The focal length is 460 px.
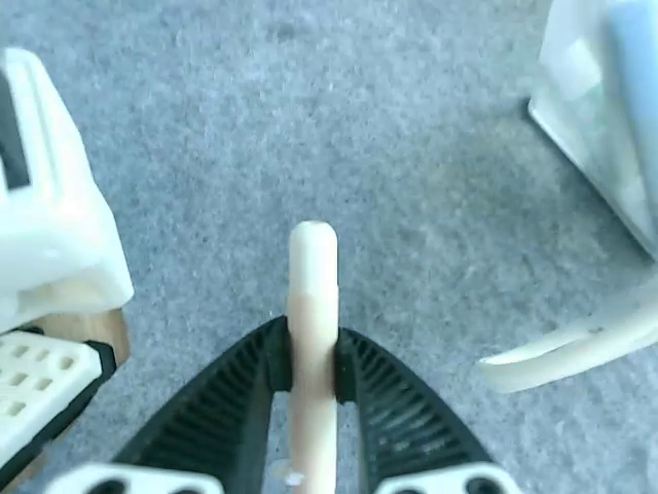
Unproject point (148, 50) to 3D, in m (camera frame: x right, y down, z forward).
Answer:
(-0.103, -0.105, 0.249)

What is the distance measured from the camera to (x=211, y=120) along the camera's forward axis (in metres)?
0.24

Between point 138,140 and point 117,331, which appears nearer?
point 117,331

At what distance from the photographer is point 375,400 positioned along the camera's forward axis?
9.7 cm

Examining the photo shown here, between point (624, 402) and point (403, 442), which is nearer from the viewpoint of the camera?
point (403, 442)

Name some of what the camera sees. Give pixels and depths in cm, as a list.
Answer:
- cream stick (312, 298): 11.6 cm

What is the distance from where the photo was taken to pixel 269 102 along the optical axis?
0.25m

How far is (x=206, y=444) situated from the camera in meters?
0.08

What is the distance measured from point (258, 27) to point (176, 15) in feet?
0.15

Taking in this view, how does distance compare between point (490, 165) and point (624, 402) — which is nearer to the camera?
point (624, 402)

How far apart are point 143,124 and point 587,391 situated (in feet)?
0.82

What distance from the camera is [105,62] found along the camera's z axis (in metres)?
0.24

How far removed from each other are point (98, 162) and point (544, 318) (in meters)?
0.23

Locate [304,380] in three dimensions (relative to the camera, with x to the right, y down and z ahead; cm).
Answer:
(-1.0, 3.5, 12.2)

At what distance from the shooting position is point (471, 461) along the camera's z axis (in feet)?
0.26

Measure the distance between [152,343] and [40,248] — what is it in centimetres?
9.0

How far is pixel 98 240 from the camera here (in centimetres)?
12.3

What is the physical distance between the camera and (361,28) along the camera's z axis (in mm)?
282
